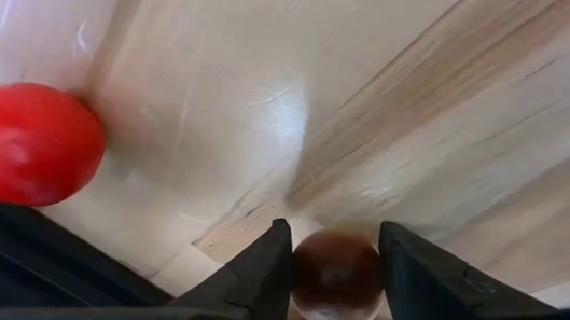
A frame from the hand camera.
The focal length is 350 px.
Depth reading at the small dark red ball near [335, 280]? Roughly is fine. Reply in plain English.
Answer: The small dark red ball near [335, 280] sits about 4 inches away.
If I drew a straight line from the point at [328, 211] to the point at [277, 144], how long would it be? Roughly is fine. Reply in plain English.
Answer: 1 inch
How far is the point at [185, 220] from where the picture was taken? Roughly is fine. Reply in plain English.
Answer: It's about 5 inches away.
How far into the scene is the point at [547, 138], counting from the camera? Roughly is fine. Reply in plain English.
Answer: That's 3 inches.
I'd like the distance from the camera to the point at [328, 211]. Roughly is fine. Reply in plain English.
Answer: 4 inches or so.
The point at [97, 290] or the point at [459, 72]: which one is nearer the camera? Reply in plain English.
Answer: the point at [459, 72]
